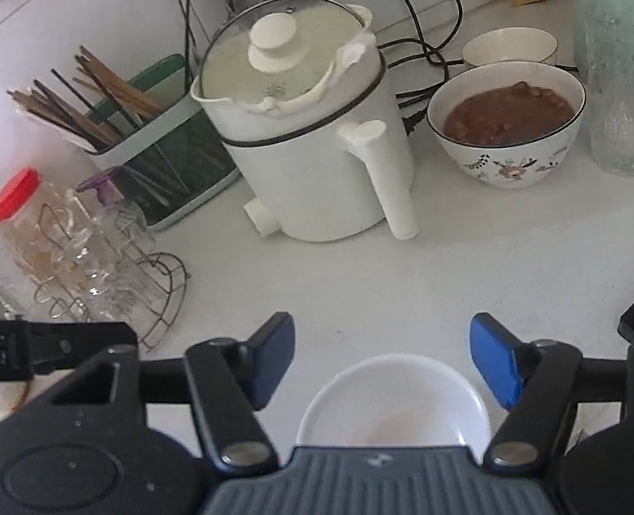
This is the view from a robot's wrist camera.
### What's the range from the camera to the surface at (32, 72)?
49.3 cm

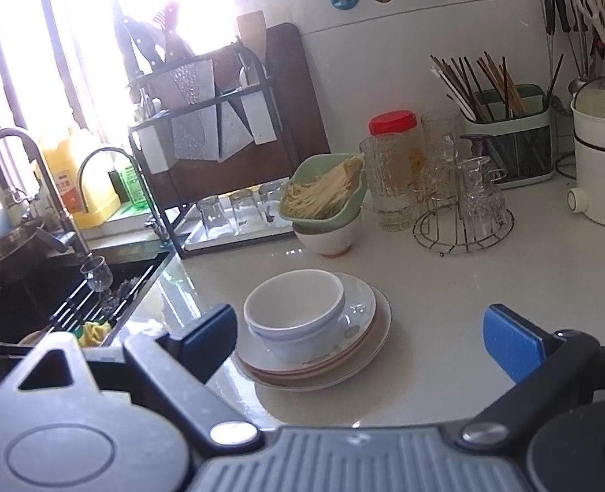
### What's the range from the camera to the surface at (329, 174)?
65.0 cm

